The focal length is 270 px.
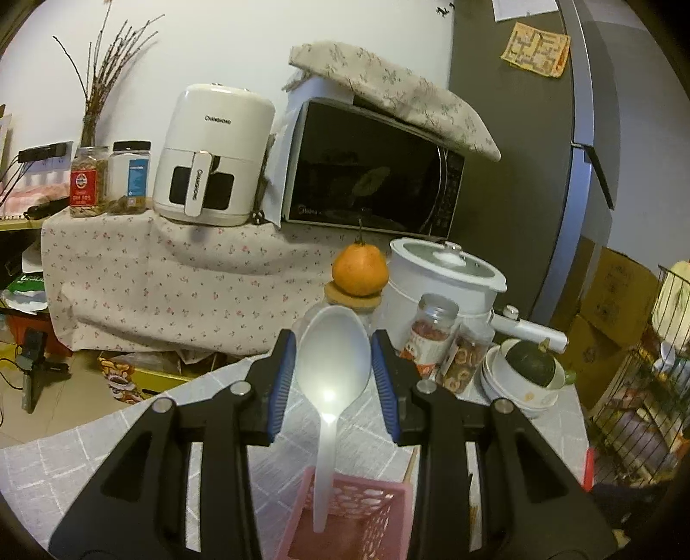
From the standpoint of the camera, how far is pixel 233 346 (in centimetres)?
51.7

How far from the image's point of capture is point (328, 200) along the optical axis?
507 mm

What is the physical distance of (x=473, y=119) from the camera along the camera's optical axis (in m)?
0.535

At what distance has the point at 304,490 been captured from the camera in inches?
4.90

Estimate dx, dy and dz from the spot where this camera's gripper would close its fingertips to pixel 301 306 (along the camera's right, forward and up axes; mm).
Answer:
(-74, 471, -45)

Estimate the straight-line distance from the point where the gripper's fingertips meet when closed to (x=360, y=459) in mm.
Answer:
213

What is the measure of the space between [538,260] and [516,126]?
0.420 metres

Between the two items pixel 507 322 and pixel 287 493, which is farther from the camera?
pixel 507 322

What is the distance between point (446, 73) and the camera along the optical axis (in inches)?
31.91

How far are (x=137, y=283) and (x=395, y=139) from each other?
0.617 m

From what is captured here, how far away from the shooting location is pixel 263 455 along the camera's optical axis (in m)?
0.227

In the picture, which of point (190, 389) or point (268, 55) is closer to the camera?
point (190, 389)

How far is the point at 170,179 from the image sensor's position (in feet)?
1.399

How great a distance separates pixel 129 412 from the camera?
8.31 inches

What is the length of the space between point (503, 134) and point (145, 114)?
1087 millimetres

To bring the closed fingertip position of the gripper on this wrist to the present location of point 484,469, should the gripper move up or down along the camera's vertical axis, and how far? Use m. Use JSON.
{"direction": "down", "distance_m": 0.018}

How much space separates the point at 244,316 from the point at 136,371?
27.6cm

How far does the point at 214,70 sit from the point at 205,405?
0.838m

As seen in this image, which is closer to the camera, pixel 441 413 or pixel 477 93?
pixel 441 413

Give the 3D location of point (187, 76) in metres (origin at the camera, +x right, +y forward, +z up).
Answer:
(-0.418, 0.518, 0.560)

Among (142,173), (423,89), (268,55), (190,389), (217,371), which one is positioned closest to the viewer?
(190,389)

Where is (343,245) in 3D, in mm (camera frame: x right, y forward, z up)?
(24, 606, 61)

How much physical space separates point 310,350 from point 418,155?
555 mm

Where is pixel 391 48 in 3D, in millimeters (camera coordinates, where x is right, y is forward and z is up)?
(215, 697, 824)

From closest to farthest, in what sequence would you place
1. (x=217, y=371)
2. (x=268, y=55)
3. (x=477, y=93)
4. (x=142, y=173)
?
(x=217, y=371) → (x=142, y=173) → (x=268, y=55) → (x=477, y=93)

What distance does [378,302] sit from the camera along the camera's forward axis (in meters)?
0.364

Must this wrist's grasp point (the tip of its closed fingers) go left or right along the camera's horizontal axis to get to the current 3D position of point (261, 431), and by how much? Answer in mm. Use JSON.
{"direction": "left", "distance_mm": 20}
